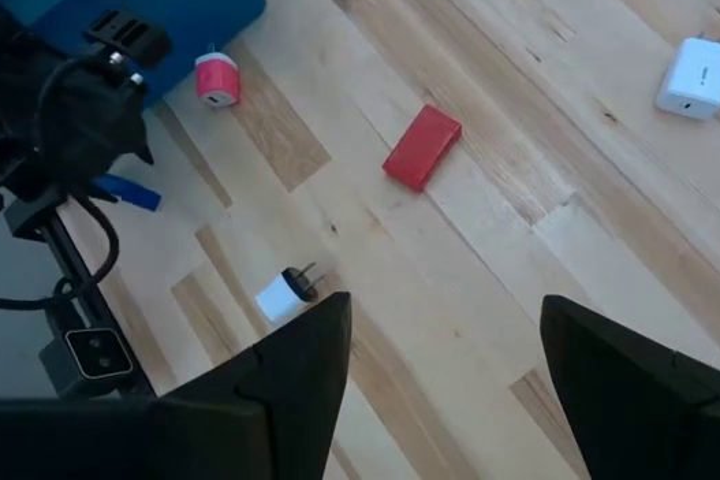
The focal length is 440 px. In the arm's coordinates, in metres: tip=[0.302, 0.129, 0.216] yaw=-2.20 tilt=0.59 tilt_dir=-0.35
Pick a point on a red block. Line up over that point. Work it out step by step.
Red block: at (431, 136)
Spot straight below the gripper: (478, 322)
Error right in the image: about -0.031 m
Error up in the image: about 0.143 m
Image right, in the arm's axes = (cos(yaw), sin(yaw)) = (cos(-2.20), sin(-2.20)) = (-0.589, -0.808)
Image up, in the arm's axes = (-sin(yaw), cos(yaw)) = (0.808, -0.589)
Move = error right * image right + error up * image up = -0.031 * (-0.589, -0.808) + 0.143 * (0.808, -0.589) = (0.134, -0.059) m
Goal = tip + move = (0.302, 0.129) + (0.134, -0.059) = (0.436, 0.070) m
Length of the move = sqrt(0.134^2 + (-0.059)^2) = 0.146 m
Lined up already (within 0.02 m)? 0.146 >= 0.02, so no
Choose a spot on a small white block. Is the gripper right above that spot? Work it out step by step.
Small white block: at (698, 78)
Spot straight below the gripper: (478, 322)
Error right in the image: about 0.160 m
Error up in the image: about 0.167 m
Image right, in the arm's axes = (cos(yaw), sin(yaw)) = (cos(-2.20), sin(-2.20)) = (-0.589, -0.808)
Image up, in the arm's axes = (-sin(yaw), cos(yaw)) = (0.808, -0.589)
Move = error right * image right + error up * image up = 0.160 * (-0.589, -0.808) + 0.167 * (0.808, -0.589) = (0.041, -0.228) m
Goal = tip + move = (0.302, 0.129) + (0.041, -0.228) = (0.343, -0.099) m
Length of the move = sqrt(0.041^2 + (-0.228)^2) = 0.232 m
Lined up (within 0.02 m)? 0.232 >= 0.02, so no
